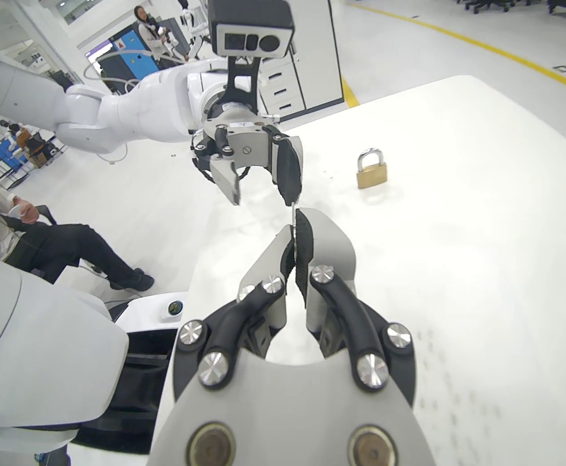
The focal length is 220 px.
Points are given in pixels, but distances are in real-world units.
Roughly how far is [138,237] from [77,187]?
2606 millimetres

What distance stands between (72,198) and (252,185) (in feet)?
13.361

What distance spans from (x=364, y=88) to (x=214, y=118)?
2391 millimetres

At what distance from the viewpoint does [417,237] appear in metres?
0.254

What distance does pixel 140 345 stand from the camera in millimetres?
772

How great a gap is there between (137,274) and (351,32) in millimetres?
4605

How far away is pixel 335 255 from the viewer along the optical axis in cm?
9.5

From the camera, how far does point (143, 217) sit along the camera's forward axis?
2.018m

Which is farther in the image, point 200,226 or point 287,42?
point 200,226

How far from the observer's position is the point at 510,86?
1.378 m

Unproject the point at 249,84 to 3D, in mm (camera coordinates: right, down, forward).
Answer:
(-38, -174, 242)

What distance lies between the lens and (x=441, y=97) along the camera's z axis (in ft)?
1.327

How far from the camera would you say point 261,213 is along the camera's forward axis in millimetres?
389

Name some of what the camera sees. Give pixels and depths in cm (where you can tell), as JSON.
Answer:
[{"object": "thin silver key", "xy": [293, 211]}, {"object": "white table", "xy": [466, 222], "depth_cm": 24.2}]

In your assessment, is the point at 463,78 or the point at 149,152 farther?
the point at 149,152

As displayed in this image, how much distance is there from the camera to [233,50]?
17.3 centimetres

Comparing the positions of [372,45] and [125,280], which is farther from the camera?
[372,45]

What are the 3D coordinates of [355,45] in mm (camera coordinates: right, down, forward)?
(1057, -2722, 2876)
